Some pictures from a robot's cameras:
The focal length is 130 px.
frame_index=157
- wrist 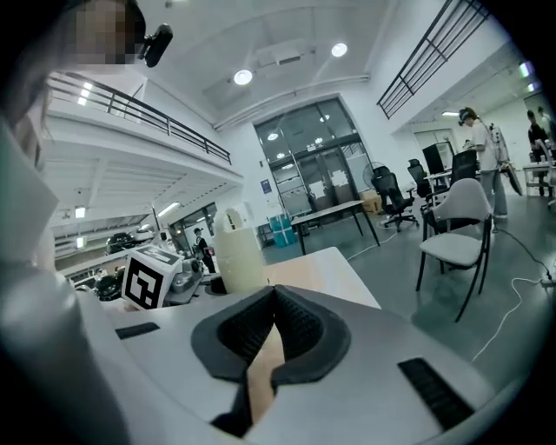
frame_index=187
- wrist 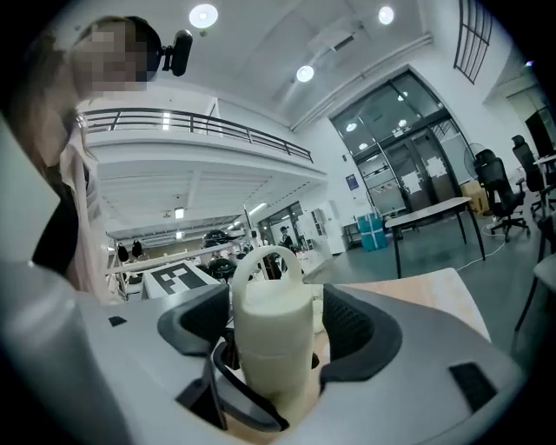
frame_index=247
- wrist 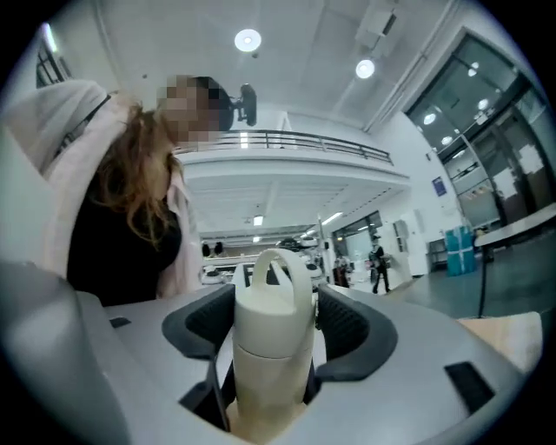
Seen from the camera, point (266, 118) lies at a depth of 3.2m.
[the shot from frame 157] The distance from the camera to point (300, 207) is 4.3m.
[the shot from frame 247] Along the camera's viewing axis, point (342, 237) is 5.7m out.
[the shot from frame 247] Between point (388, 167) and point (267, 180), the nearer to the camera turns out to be point (267, 180).
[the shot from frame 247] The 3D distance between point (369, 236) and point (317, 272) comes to 4.0m.
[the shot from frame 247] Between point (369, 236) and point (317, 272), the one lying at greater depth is point (369, 236).
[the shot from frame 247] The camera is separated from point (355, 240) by 5.0m.
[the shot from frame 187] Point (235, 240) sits 1.7m from the camera.
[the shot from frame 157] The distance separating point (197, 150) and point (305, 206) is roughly 3.4m.
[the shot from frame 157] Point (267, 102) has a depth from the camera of 3.6m.
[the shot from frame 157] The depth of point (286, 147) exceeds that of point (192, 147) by 2.1m.
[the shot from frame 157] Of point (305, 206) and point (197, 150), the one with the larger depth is point (305, 206).
